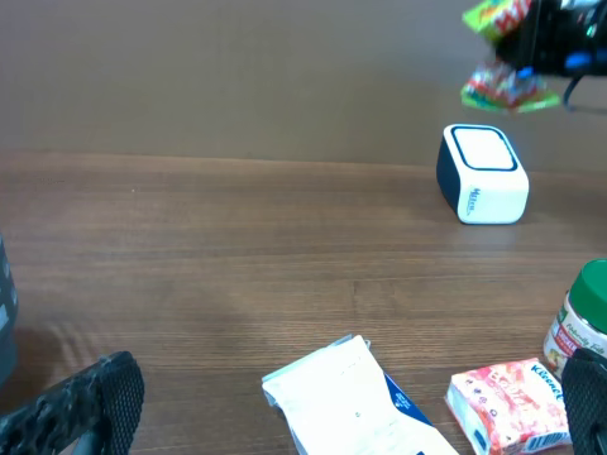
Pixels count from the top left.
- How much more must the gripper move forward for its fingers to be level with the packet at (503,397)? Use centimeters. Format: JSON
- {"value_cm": 11.6}
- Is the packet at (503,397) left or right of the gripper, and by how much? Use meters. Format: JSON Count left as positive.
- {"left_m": -0.096}
